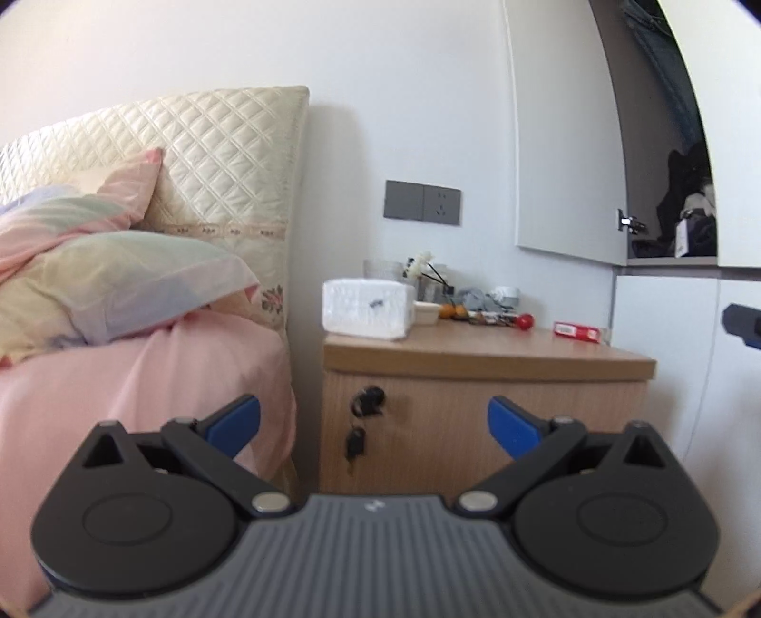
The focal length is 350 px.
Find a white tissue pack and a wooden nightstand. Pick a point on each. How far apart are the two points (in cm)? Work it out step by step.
White tissue pack: at (366, 309), depth ≈ 35.3 cm
Wooden nightstand: at (475, 413), depth ≈ 32.8 cm
Difference in the image plane ≈ 14.9 cm
Depth difference = 35.3 - 32.8 = 2.5 cm
Distance = √(difference in the image plane² + depth difference²) = √(14.9² + 2.5²) = 15.1 cm
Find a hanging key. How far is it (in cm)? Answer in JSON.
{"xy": [357, 442], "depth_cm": 30.0}
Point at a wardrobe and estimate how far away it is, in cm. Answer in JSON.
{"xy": [666, 333], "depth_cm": 58.2}
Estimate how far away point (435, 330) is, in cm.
45.8
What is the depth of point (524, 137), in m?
0.714
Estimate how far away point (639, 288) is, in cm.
68.4
